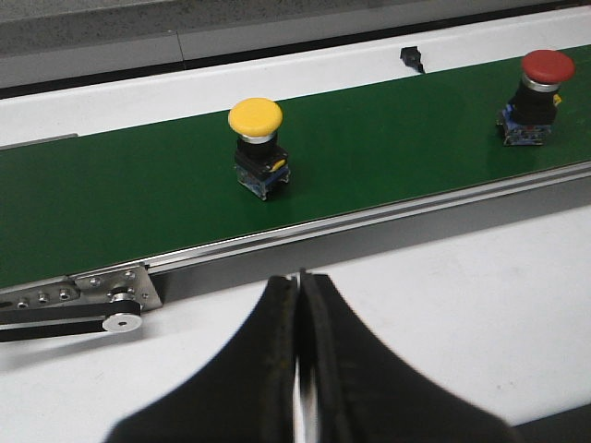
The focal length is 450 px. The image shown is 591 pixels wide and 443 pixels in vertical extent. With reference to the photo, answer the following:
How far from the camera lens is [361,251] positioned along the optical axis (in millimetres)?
415

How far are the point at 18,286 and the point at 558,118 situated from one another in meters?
0.460

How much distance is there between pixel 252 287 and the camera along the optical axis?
395 millimetres

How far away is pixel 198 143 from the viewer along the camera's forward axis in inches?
16.02

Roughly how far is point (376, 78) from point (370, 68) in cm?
2.1

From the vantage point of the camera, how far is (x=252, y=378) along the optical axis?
0.070 m

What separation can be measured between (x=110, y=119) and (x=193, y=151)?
0.191 m

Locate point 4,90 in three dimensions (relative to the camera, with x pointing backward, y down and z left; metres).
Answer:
(-0.564, -0.136, 0.361)

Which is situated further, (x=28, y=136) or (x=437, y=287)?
(x=28, y=136)

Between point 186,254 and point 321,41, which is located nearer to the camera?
point 186,254

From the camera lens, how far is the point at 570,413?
32.4 cm

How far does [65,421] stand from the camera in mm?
329

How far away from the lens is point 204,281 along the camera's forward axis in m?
0.399

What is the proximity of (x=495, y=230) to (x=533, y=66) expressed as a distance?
0.497ft

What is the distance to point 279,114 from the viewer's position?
315mm

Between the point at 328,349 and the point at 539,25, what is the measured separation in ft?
2.310

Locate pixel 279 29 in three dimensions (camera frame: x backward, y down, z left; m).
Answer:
(-0.581, -0.220, 0.022)

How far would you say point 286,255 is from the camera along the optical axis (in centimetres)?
41.5

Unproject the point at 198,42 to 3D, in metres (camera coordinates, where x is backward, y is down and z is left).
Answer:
(-0.571, -0.198, 0.123)

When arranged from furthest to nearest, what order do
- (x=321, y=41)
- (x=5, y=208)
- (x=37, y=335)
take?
(x=321, y=41) > (x=5, y=208) > (x=37, y=335)

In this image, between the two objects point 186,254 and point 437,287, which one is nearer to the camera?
point 186,254

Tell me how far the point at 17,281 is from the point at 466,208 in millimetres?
386

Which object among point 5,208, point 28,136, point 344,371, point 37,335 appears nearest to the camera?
point 344,371
